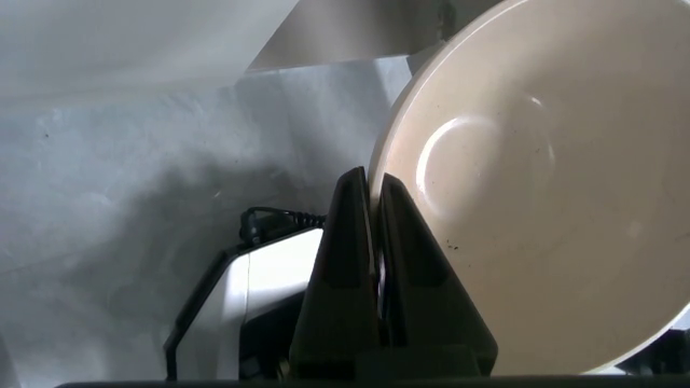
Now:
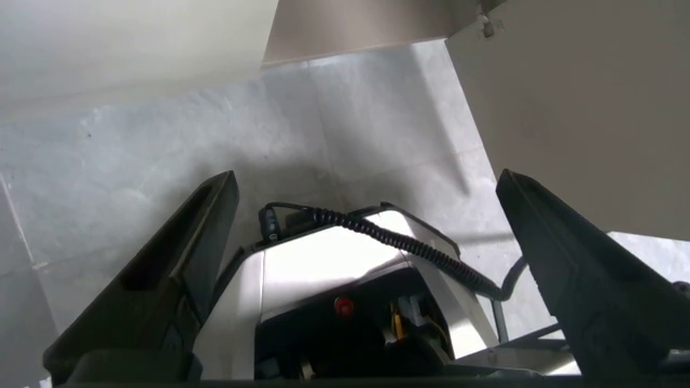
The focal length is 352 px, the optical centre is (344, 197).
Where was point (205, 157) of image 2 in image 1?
[174, 161]
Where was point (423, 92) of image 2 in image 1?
[383, 102]
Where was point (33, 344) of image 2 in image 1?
out of view
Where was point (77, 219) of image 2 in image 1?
[31, 225]
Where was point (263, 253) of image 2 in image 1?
[248, 256]
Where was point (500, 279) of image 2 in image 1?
hidden
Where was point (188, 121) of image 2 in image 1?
[156, 123]
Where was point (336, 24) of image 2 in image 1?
[312, 37]
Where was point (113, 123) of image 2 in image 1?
[75, 123]
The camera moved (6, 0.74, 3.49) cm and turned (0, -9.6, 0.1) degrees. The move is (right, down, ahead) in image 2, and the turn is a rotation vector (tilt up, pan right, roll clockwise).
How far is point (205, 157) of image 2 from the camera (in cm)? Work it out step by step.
Match in image 1: (174, 161)
Lens distortion: small
With the camera's turn undone = (174, 161) rotated by (0, 9.6, -0.1) degrees = (242, 163)
Disparity in x = 242 - 205 = 37 px
Pixels from centre = 242 - 344 = -102 px
Depth = (focal length * move right - pixels from centre * move ahead) / disparity = (352 * 6 - (-102) * 3.49) / 37 = (2112 - (-355.98)) / 37 = 2467.98 / 37 = 66.7 cm
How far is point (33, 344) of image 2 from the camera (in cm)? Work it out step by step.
Match in image 1: out of view, so can't triangulate
Estimated depth: about 55.8 cm
